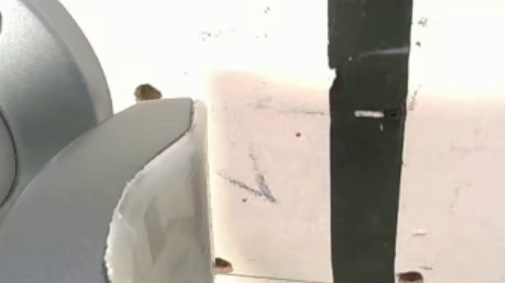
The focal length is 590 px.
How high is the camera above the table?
0.143 m
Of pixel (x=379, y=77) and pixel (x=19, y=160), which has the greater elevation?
pixel (x=19, y=160)
